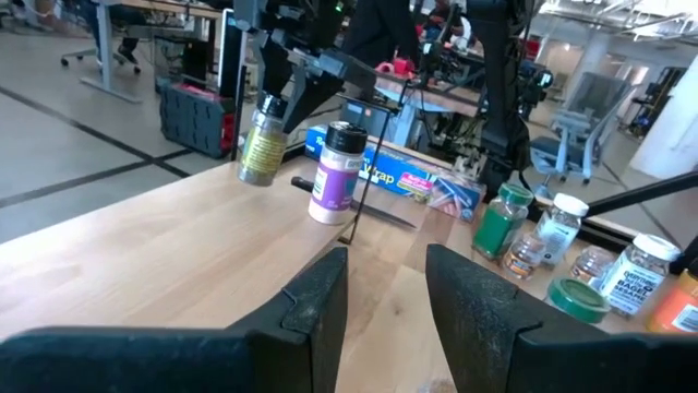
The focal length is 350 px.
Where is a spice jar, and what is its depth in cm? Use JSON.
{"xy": [638, 272], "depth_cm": 43.4}
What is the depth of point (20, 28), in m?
3.929
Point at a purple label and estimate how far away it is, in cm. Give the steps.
Pixel: (335, 181)
Edge pixels: (314, 183), (352, 192)
Size in the image = √((352 - 314)² + (192 - 183)²) = 39 px
Real size ≈ 4.4 cm
Distance = focal length × real size / size in the image = 350 × 4.4 / 39 = 39.5 cm
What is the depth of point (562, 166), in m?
2.306
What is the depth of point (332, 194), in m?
0.394
